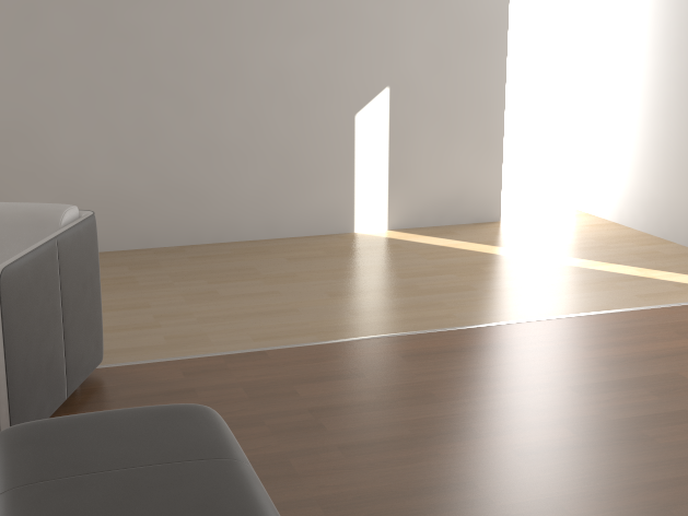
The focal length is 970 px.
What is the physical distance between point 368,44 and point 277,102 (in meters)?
0.68

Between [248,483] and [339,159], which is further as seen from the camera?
[339,159]

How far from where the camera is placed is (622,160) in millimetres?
6506

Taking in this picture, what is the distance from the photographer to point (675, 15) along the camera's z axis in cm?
590

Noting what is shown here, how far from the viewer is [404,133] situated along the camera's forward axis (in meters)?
6.29

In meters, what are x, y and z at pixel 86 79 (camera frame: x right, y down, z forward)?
(-1.49, -1.04, 5.53)

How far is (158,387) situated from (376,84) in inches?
120

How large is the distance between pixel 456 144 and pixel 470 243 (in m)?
0.76

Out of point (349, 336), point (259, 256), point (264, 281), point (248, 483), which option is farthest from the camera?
point (259, 256)

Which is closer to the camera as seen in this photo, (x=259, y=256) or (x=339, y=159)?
(x=259, y=256)

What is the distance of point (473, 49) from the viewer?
20.7ft

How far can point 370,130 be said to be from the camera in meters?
6.20

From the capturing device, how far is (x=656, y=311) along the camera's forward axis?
4739 millimetres

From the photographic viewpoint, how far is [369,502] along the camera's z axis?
9.49 ft

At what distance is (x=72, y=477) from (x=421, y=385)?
70.2 inches

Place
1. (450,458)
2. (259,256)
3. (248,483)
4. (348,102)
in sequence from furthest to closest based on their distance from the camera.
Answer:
(348,102) → (259,256) → (450,458) → (248,483)

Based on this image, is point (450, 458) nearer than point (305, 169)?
Yes

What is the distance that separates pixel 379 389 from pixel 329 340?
60 cm

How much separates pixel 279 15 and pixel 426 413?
124 inches

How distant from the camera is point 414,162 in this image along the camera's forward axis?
636 centimetres

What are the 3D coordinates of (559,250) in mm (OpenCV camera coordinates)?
(1279, -44, 5878)

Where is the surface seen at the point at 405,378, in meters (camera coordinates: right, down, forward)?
(0.24, 0.47, 3.85)

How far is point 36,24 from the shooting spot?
5.37 metres
